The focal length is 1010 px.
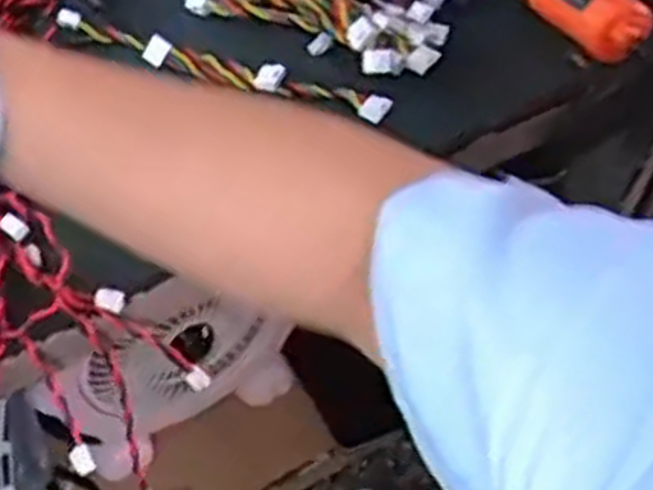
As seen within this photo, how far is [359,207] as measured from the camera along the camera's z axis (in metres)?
0.394

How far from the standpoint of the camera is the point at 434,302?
0.329 meters

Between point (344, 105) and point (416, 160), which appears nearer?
point (416, 160)

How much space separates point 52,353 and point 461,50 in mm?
337

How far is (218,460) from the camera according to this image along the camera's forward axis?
881 millimetres

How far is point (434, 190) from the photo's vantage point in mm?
375

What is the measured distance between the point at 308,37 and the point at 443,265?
387mm

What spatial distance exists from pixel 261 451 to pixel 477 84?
386mm

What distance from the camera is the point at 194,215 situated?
383mm

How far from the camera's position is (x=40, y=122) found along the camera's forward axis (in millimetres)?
347

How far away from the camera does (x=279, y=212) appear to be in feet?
1.274

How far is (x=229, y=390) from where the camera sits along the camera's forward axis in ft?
3.075

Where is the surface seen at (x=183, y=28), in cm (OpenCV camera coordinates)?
(-9.9, -15.0, 69.8)

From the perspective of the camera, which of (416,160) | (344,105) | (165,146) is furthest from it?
(344,105)

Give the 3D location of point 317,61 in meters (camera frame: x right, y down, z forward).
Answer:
(-0.008, -0.122, 0.689)

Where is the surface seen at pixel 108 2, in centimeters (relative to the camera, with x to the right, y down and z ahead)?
(-15.1, -16.9, 69.2)

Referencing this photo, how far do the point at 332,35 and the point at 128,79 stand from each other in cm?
32.7

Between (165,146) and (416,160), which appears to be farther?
(416,160)

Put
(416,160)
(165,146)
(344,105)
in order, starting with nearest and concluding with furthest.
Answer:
1. (165,146)
2. (416,160)
3. (344,105)

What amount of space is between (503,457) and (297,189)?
134mm

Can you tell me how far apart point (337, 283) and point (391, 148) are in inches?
2.26

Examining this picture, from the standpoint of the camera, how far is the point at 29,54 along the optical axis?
354 millimetres
